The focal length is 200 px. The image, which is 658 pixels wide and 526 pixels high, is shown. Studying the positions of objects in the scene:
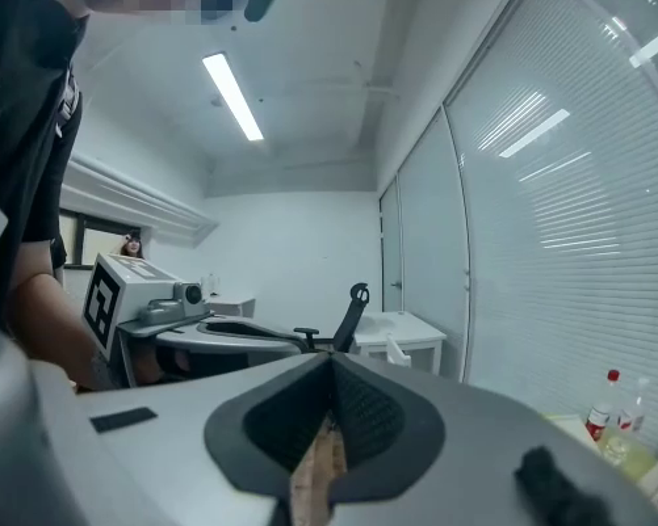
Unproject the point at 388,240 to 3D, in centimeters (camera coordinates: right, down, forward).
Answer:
(86.5, -32.4, 282.6)

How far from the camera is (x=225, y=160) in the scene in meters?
3.34

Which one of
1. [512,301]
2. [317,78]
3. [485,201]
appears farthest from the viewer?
[317,78]

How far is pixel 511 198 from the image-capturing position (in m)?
0.72

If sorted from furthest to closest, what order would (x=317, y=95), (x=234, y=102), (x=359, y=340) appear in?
(x=317, y=95)
(x=234, y=102)
(x=359, y=340)

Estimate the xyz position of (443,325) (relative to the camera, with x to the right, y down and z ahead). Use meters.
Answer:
(0.857, 0.479, 1.345)

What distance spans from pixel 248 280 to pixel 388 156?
2.91 meters

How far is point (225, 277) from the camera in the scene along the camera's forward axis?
10.549 feet

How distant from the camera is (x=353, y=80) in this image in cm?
194.5

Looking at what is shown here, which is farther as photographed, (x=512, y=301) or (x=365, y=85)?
(x=365, y=85)

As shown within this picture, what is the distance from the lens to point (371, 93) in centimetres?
214.3

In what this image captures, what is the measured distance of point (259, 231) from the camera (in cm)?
326.5

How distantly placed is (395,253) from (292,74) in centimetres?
261.6

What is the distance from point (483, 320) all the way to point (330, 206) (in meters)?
2.81

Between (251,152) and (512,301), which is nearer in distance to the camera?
(512,301)

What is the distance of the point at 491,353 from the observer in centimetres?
84.6

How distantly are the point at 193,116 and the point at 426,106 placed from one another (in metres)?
3.09

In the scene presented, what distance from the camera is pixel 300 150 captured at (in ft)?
10.95

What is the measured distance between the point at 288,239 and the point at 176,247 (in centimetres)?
188.2

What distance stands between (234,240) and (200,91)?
7.706ft

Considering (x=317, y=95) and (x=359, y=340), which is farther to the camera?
(x=317, y=95)

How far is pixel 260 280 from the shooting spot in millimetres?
3218

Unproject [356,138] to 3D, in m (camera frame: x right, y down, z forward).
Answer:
(0.467, -2.105, 2.994)
